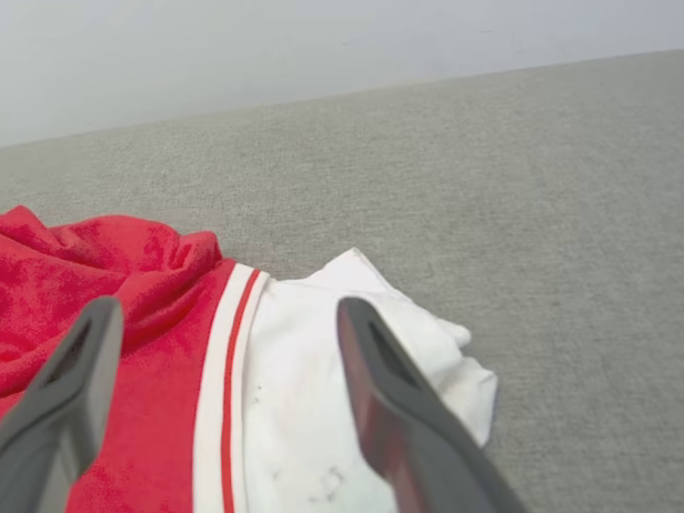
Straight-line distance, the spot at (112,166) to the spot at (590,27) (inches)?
~19.5 inches
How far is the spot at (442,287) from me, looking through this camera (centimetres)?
~25.4 centimetres
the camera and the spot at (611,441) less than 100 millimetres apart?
no
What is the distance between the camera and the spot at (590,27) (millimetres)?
~608 millimetres
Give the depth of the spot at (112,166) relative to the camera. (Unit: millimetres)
~377 millimetres
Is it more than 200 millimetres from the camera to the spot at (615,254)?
yes
